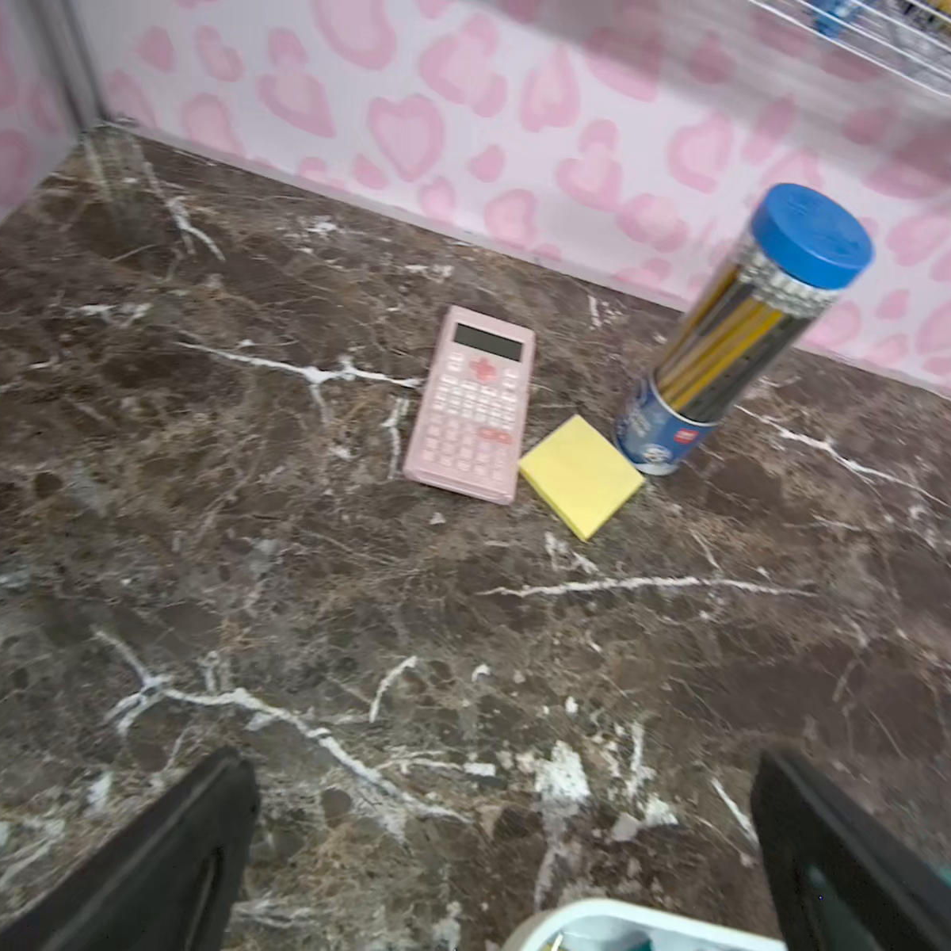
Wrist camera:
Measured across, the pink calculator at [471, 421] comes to 8 cm.
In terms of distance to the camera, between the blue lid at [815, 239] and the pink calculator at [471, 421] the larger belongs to the pink calculator.
